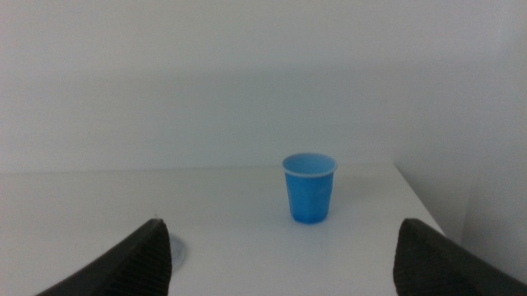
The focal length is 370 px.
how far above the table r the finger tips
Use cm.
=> 19.7 cm.
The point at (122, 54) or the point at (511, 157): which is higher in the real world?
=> The point at (122, 54).
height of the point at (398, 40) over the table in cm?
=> 21.2 cm.
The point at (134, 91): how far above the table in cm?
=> 14.8 cm.
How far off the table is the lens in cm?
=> 27.0 cm.
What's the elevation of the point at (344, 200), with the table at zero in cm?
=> 0.0 cm.
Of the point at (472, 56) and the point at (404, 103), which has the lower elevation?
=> The point at (404, 103).
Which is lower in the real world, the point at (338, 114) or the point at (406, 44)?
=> The point at (338, 114).
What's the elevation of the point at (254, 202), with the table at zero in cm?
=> 0.0 cm.
